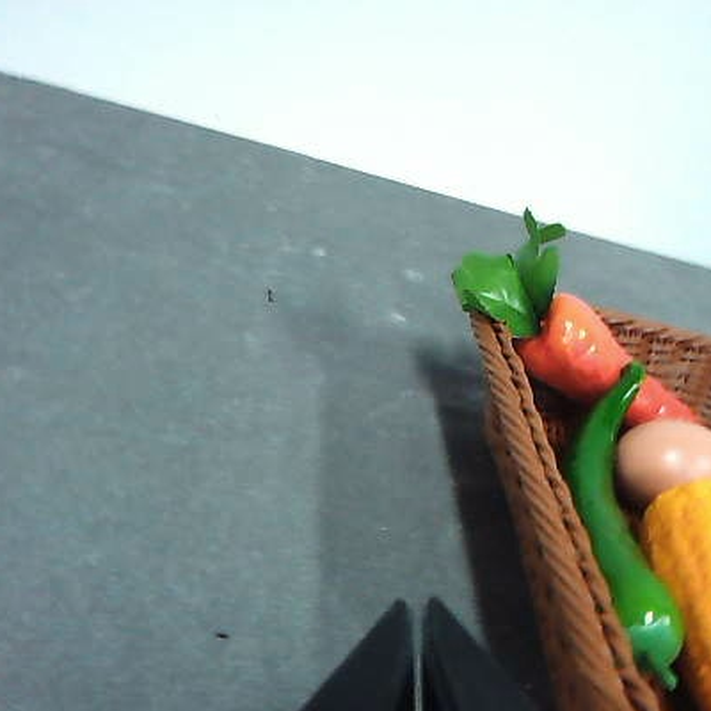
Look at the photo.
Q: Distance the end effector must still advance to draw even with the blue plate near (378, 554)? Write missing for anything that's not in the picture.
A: missing
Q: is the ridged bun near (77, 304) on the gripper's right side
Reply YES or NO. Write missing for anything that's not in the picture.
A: missing
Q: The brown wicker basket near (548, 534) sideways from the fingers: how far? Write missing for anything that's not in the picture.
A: 4.1 cm to the right
